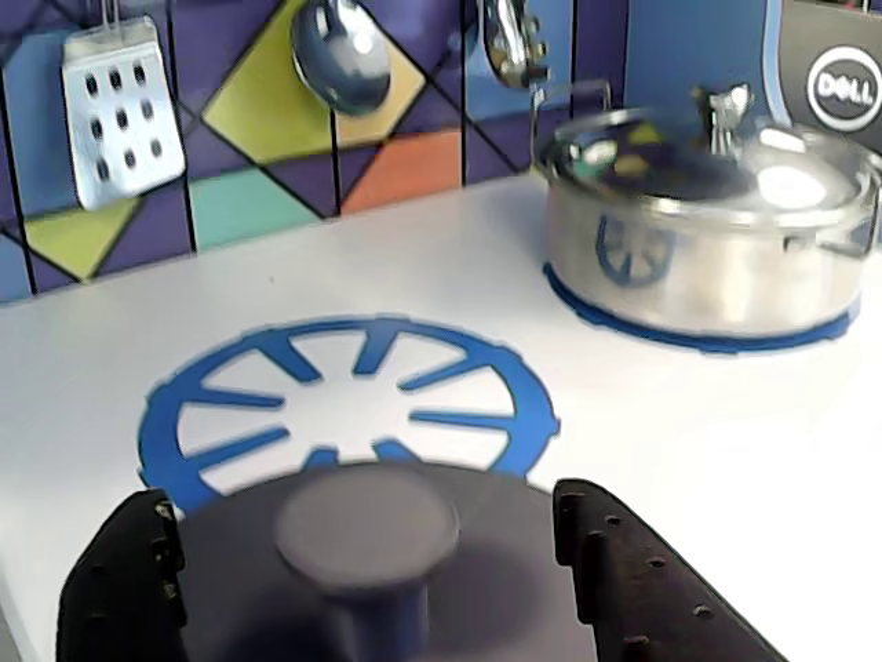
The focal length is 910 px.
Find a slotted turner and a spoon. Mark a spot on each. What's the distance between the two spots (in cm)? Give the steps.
Slotted turner: pixel (127, 151), depth ≈ 24.9 cm
Spoon: pixel (341, 55), depth ≈ 26.4 cm
Difference in the image plane ≈ 6.6 cm
Depth difference = 26.4 − 24.9 = 1.5 cm
Distance = √(difference in the image plane² + depth difference²) = √(6.6² + 1.5²) = 6.8 cm
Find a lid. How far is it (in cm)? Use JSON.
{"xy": [721, 186], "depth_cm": 22.6}
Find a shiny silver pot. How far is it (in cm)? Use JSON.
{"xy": [726, 233], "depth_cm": 21.1}
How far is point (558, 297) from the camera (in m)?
0.257
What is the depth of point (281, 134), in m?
0.293
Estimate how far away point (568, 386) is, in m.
0.211
